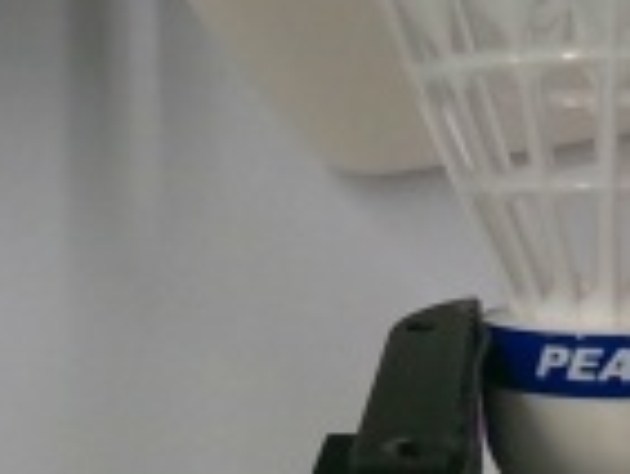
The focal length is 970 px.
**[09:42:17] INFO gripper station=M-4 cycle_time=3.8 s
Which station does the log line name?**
M-4

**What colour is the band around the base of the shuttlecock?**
Dark blue

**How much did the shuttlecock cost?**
I can't tell the shuttlecock's price from the photo.

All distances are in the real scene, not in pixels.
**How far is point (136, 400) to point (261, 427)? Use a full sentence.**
In the real scene, point (136, 400) and point (261, 427) are separated by 3.8 centimeters, point to point.

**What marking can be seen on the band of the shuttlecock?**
It has bold white letters reading "PEA", with the rest cut off by the edge of the photo.

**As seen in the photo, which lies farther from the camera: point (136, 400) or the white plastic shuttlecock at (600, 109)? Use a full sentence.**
Of point (136, 400) and the white plastic shuttlecock at (600, 109), the one with the larger depth is point (136, 400).

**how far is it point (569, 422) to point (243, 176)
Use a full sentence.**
From point (569, 422) to point (243, 176) it is 23.2 centimeters.

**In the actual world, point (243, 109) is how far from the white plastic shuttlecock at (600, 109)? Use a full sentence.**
Measured in 3D, the distance from point (243, 109) to the white plastic shuttlecock at (600, 109) is 24.9 centimeters.

